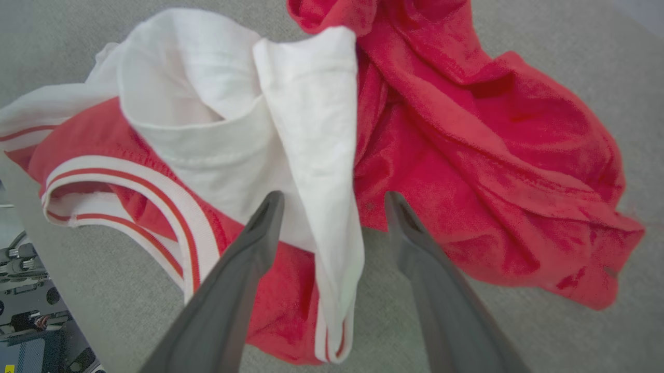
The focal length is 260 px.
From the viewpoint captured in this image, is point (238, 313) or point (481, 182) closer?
point (238, 313)

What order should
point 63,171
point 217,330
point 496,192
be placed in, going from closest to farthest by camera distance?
point 217,330 < point 496,192 < point 63,171

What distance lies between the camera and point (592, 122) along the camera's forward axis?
0.397ft

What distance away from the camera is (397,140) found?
139mm

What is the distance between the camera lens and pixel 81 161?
15.1 centimetres

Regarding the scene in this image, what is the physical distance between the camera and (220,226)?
0.138 m

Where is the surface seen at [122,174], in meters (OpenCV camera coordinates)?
(-0.122, -0.005, 0.145)

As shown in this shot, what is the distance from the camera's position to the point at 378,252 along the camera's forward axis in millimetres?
145

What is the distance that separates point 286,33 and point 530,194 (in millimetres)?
179

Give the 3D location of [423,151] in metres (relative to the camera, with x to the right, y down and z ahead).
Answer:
(0.052, -0.018, 0.142)

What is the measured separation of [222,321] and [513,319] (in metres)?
0.153

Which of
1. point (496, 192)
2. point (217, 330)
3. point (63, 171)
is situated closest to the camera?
point (217, 330)

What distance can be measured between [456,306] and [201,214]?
128mm

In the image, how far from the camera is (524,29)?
0.180 metres

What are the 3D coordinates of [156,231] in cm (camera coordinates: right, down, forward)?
(-10.0, 2.8, 14.5)

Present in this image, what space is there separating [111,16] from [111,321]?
0.737 feet

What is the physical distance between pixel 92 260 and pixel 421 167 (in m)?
0.220

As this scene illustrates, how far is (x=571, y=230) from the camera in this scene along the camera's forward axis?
123mm

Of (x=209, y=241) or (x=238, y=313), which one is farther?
(x=209, y=241)

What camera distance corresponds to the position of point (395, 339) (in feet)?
0.449

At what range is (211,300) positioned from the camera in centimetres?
6.4

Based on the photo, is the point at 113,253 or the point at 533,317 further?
the point at 113,253

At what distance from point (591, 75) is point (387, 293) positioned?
0.212m
